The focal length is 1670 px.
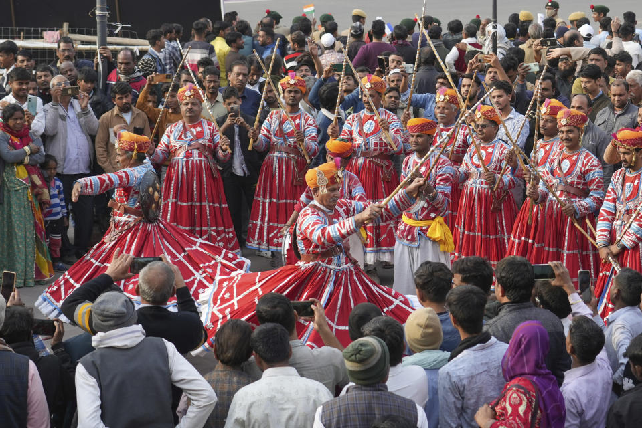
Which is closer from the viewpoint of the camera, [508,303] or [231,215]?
[508,303]

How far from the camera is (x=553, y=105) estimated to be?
15.0m

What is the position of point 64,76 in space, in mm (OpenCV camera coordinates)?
(-2748, -1475, 17916)

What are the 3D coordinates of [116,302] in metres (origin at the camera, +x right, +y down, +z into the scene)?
(-0.94, 0.41, 7.67)

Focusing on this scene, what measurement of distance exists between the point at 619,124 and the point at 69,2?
48.7 feet

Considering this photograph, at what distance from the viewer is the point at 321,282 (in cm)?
1106

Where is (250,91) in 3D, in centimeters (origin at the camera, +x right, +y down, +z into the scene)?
(-83, -145, 1969)

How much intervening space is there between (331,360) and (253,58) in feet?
42.1

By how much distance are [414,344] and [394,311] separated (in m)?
2.78

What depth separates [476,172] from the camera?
1544cm

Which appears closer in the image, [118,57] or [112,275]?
[112,275]

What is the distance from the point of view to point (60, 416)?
27.0 feet

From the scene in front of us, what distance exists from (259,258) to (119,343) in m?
11.1

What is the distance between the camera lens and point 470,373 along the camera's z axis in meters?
7.80

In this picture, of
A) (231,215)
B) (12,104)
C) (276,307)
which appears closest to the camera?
(276,307)

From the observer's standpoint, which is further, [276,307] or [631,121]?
[631,121]

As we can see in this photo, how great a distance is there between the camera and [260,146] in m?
17.5

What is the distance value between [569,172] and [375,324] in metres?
6.85

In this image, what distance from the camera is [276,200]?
17739mm

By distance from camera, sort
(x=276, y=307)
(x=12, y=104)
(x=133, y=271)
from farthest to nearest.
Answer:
(x=12, y=104) > (x=133, y=271) > (x=276, y=307)

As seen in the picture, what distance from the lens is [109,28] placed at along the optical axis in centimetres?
2760

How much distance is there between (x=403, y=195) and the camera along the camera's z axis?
11.2 m

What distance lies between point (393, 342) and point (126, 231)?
242 inches
